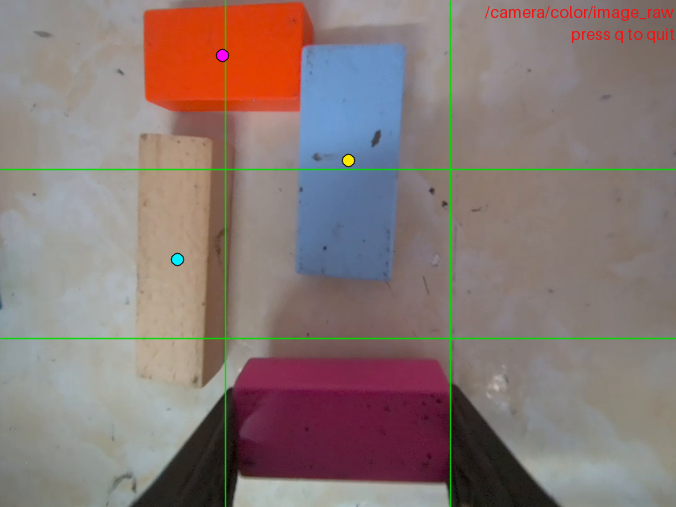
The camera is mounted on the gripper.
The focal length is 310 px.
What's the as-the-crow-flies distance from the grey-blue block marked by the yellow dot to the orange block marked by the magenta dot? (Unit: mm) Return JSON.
{"result_mm": 48}

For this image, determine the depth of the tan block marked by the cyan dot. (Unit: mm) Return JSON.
{"result_mm": 98}

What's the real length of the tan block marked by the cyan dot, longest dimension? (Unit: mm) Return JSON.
{"result_mm": 75}

